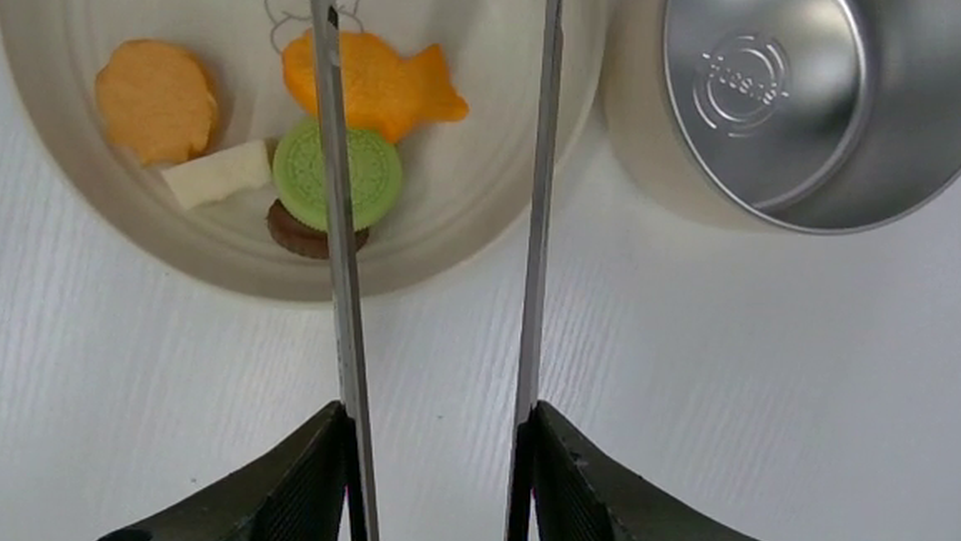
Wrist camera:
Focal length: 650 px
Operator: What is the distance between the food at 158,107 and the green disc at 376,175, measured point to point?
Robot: The distance separating the food at 158,107 and the green disc at 376,175 is roughly 76 mm.
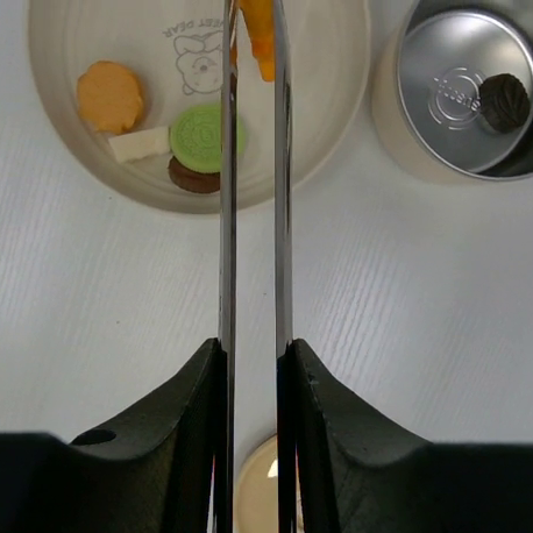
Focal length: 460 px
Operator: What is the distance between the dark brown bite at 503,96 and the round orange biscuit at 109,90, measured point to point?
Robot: The distance separating the dark brown bite at 503,96 and the round orange biscuit at 109,90 is roughly 238 mm.
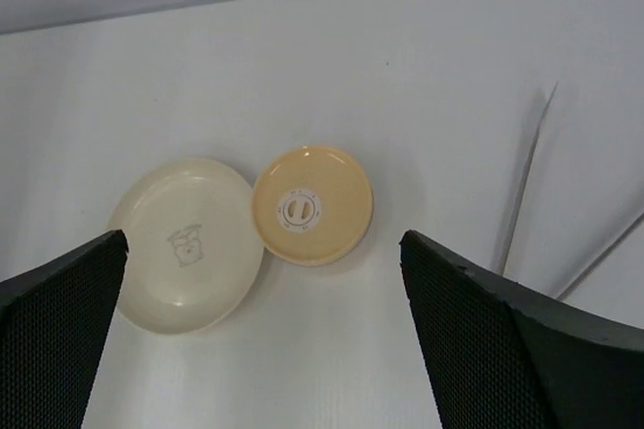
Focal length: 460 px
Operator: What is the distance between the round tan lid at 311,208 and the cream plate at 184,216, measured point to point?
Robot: The distance separating the round tan lid at 311,208 and the cream plate at 184,216 is roughly 175 mm.
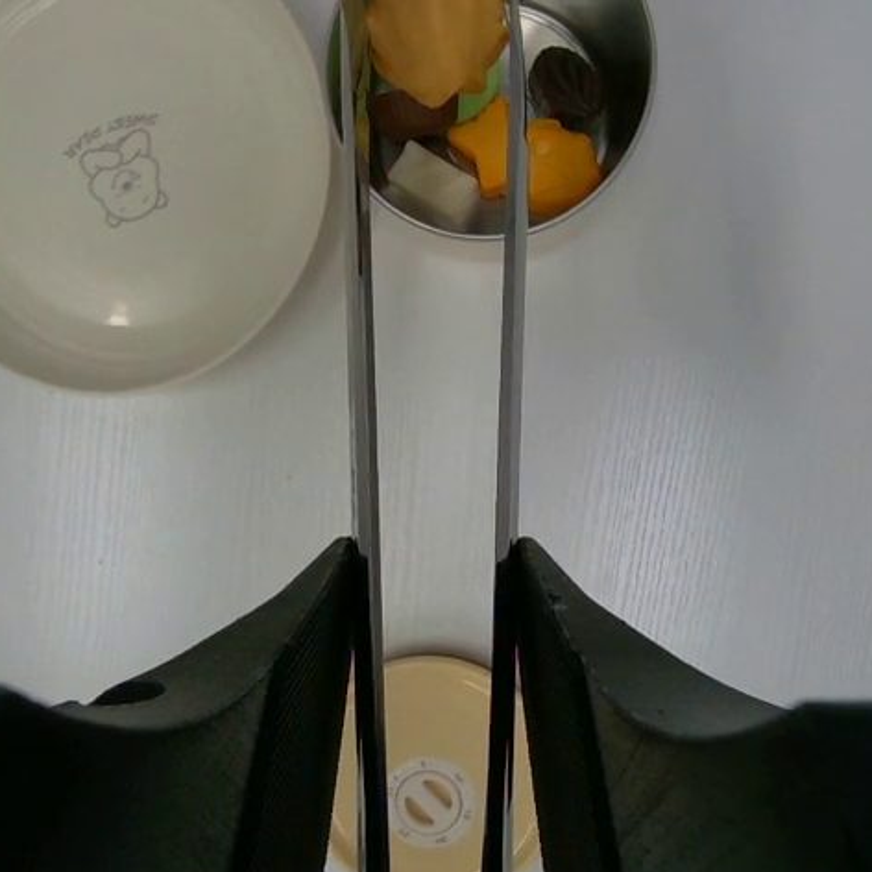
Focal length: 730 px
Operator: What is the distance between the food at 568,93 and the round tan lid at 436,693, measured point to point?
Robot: The distance separating the food at 568,93 and the round tan lid at 436,693 is roughly 263 mm.
